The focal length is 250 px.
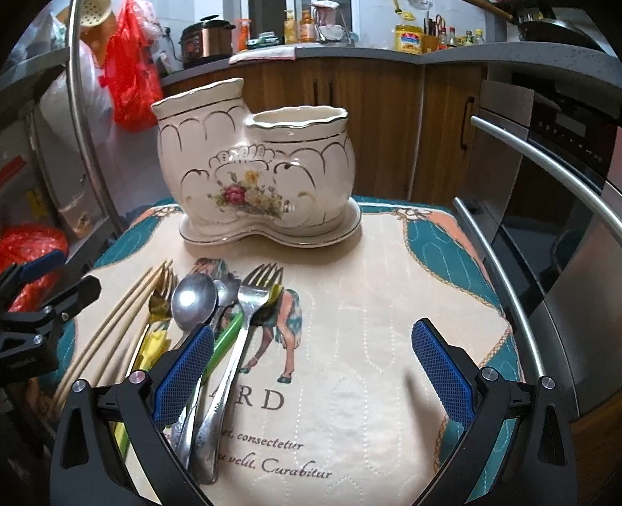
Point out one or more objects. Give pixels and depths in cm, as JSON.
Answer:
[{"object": "quilted mat", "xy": [373, 311], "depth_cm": 16.9}, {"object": "ceramic two-cup holder", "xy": [254, 180], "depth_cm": 17.5}]

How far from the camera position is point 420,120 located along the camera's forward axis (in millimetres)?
846

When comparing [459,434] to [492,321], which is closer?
[459,434]

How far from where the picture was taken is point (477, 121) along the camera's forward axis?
1.183 ft

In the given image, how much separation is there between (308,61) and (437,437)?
1078 mm

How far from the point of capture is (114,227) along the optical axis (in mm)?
442

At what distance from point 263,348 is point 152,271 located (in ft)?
0.49

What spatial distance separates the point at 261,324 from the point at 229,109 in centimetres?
16.2

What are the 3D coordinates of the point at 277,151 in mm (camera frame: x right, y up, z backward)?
(-23, 70, -157)

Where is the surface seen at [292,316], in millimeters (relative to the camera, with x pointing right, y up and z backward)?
(-14, -45, -171)

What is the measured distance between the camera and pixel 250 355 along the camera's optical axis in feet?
0.49

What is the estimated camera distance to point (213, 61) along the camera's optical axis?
0.83 m

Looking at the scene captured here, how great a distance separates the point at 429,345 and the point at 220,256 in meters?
0.20

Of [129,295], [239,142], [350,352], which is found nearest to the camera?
[350,352]

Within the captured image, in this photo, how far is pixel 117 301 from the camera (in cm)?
18.1

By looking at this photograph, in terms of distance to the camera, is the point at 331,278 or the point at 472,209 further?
the point at 472,209

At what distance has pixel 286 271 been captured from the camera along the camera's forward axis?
0.20m

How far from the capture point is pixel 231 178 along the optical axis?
176 mm
